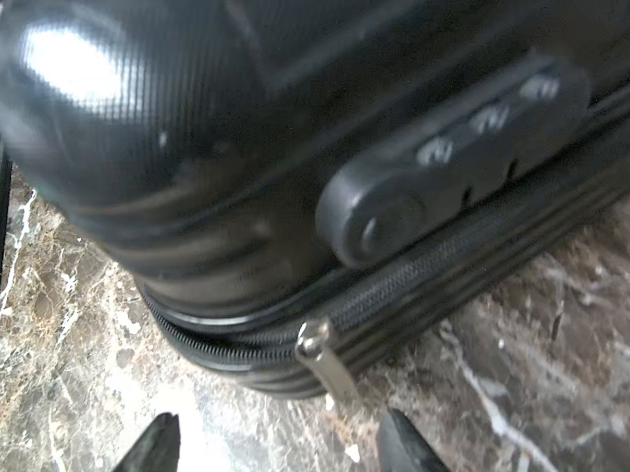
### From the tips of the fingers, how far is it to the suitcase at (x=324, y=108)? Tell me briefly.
Right now, the suitcase at (x=324, y=108) is 7.8 cm from the gripper tips.

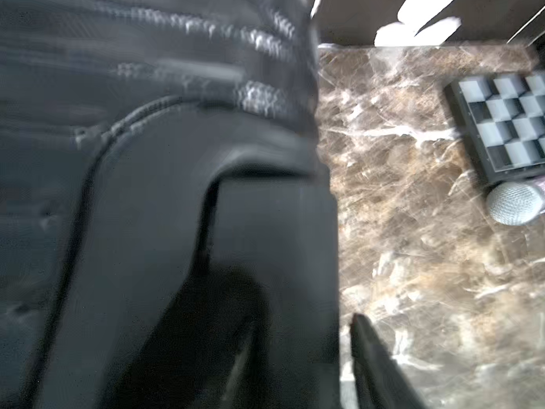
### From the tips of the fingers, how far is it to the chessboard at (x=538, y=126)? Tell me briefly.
Right now, the chessboard at (x=538, y=126) is 44.7 cm from the gripper tips.

